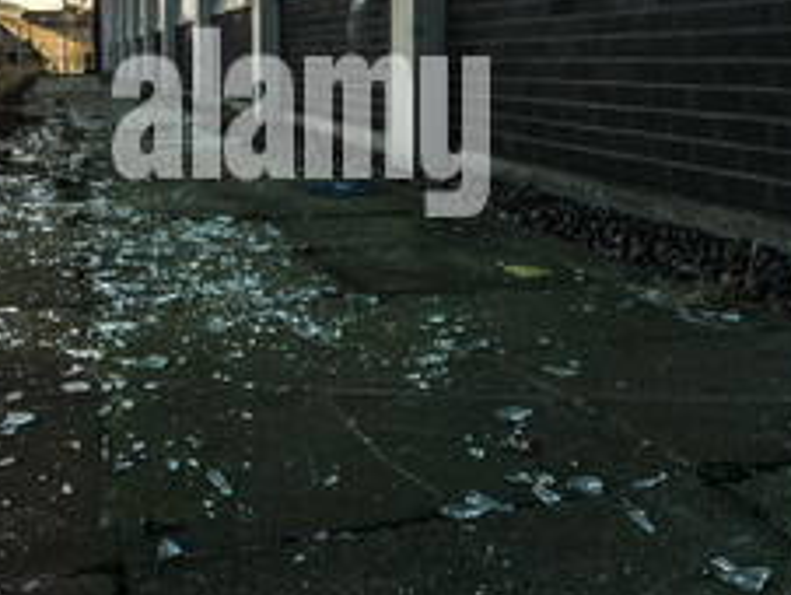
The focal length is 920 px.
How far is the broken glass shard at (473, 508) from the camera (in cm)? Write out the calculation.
Edge pixels: (446, 517), (512, 502)
Physical size ≈ 11.2 cm
Size in pixels = √((512 − 446)² + (517 − 502)²) = 68 px
Distance = focal length × physical size ÷ size in pixels = 920 × 11.2 ÷ 68 = 151.5 cm
